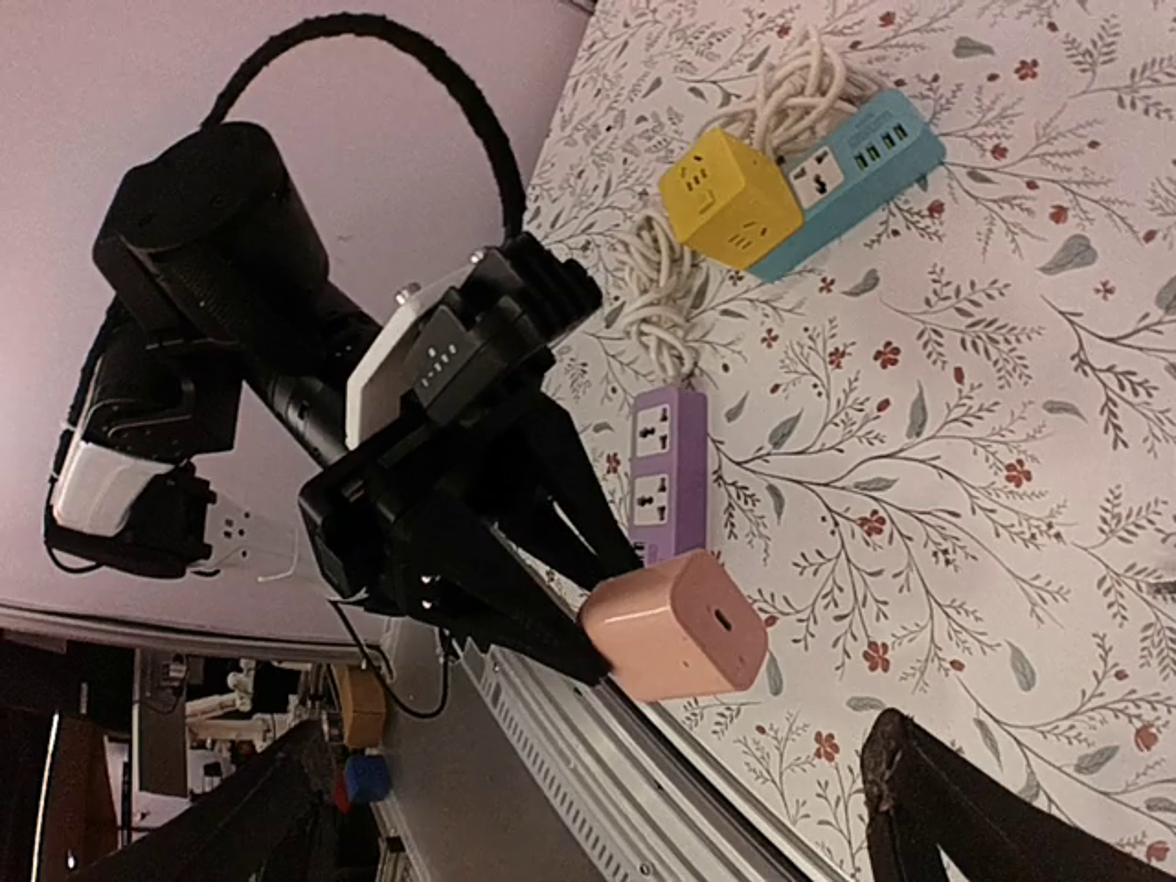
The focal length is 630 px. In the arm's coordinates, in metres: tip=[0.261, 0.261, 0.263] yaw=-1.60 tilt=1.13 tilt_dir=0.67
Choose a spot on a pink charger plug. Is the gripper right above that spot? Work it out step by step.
Pink charger plug: pixel (675, 629)
Where the gripper would land: (1032, 644)
Gap right in the image ≈ -0.041 m
Gap up in the image ≈ 0.024 m
Image right, in the arm's axes = (cos(yaw), sin(yaw)) = (cos(-1.60), sin(-1.60)) = (-0.029, -1.000)
Image up, in the arm's axes = (-sin(yaw), cos(yaw)) = (1.000, -0.029)
Move = gap right · image right + gap up · image up = -0.041 · (-0.029, -1.000) + 0.024 · (1.000, -0.029) = (0.025, 0.040) m
New position = tip + move = (0.261, 0.261) + (0.025, 0.040) = (0.286, 0.301) m
Length of the move = √(0.025² + 0.040²) = 0.047 m
Lined up (within 0.02 m)? 0.047 ≥ 0.02, so no
